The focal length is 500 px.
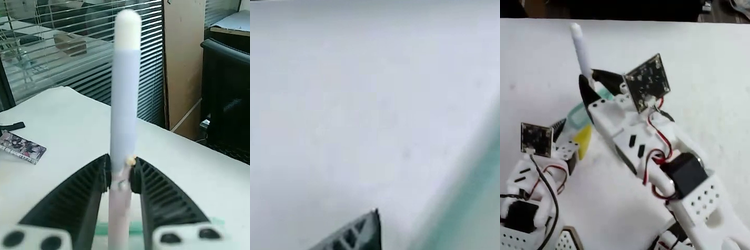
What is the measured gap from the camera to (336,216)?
0.941ft

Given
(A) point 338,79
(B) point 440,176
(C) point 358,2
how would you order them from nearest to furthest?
(B) point 440,176, (A) point 338,79, (C) point 358,2

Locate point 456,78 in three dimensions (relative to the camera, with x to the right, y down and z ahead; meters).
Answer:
(0.062, -0.036, 0.379)

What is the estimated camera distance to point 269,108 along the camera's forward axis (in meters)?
0.356

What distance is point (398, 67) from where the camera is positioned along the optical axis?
38.9 centimetres

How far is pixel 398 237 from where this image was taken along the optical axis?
0.275 meters

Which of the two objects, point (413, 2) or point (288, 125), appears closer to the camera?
point (288, 125)

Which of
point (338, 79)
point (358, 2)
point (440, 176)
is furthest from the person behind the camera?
point (358, 2)

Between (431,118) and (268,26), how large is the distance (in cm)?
17.2

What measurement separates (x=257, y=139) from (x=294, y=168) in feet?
0.122

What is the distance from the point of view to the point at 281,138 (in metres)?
0.334

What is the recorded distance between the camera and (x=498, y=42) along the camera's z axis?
1.356ft

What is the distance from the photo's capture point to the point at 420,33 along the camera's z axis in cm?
42.3

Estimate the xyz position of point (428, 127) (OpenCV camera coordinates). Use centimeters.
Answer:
(3.6, 0.2, 34.0)

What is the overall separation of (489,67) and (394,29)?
9.0 centimetres

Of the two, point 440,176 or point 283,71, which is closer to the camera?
point 440,176

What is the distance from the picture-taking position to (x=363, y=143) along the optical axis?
32.9 cm

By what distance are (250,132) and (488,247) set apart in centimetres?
26.8

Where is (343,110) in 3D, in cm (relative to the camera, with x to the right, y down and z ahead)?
(-2.2, -1.0, 35.3)

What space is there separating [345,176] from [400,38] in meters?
0.156

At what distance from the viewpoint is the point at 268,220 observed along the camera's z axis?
286 mm

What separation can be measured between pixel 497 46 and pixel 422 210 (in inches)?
7.22

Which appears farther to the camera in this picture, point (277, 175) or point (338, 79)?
point (338, 79)
